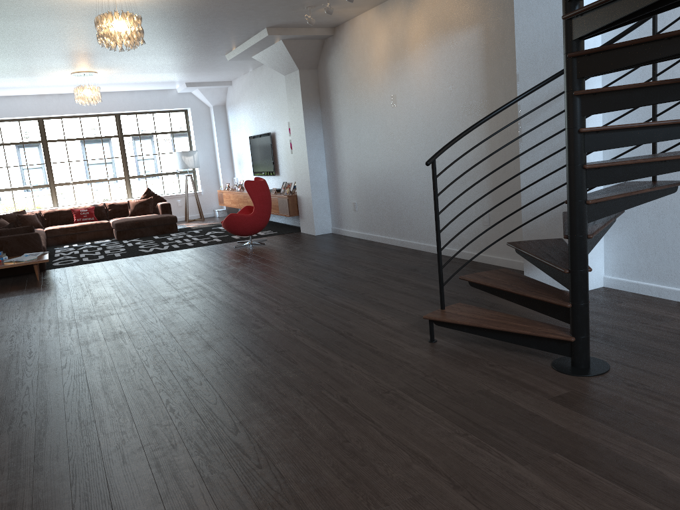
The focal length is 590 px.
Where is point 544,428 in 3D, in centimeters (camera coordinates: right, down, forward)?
(91, 78, 263)

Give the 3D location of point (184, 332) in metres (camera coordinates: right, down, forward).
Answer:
(-1.23, 0.61, 4.66)

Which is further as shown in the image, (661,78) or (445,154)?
(445,154)

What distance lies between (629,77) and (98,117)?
38.3ft

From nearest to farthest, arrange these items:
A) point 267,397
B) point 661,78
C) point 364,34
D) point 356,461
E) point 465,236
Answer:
point 356,461 → point 267,397 → point 661,78 → point 465,236 → point 364,34

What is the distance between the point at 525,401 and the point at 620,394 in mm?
464

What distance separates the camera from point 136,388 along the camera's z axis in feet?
11.7

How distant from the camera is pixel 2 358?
14.5 feet

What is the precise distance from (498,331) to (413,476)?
144 cm

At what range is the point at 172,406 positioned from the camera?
3251mm

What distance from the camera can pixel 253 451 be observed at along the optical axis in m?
2.68

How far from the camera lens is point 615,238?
4.68 meters

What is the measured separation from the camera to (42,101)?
40.2 feet

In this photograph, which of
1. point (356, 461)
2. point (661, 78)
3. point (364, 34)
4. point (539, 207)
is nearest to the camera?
point (356, 461)

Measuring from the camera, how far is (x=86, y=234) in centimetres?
1138

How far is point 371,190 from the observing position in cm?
810

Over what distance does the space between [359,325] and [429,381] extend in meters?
1.22

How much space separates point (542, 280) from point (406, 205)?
8.62 ft

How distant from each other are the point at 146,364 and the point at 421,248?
4.03 meters

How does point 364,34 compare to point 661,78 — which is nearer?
point 661,78

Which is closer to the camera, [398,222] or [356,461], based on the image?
[356,461]

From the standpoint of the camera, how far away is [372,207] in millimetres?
8149

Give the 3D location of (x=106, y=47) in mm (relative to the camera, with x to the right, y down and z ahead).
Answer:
(-2249, -1999, 5673)
